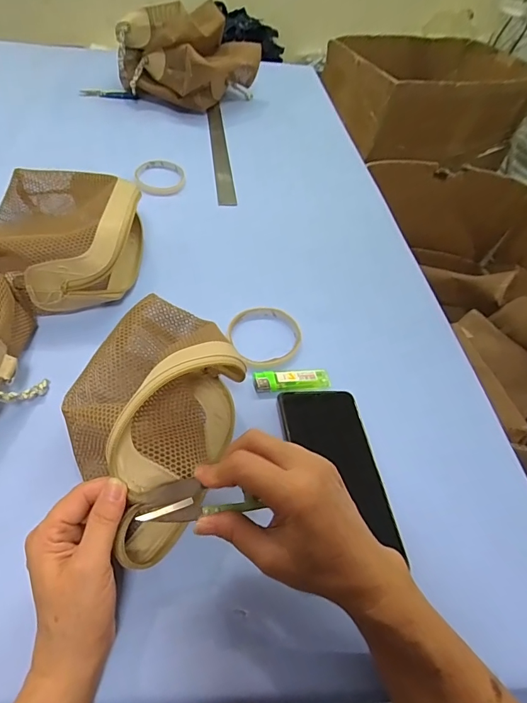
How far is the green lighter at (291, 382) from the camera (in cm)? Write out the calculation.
Edges: (254, 382), (330, 380)
Physical size parallel to the image plane: about 7.9 cm
Size in pixels = sqrt((330 - 254)^2 + (382 - 380)^2) = 76 px
Focal length: about 410 px
Distance from the camera = focal length * physical size / size in pixels = 410 * 7.9 / 76 = 42.6 cm
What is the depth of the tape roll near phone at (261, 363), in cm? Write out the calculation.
Edges: (226, 336), (301, 336)
Physical size parallel to the image plane: about 8.6 cm
Size in pixels = 301 - 226 = 75 px
Distance from the camera = focal length * physical size / size in pixels = 410 * 8.6 / 75 = 47.0 cm
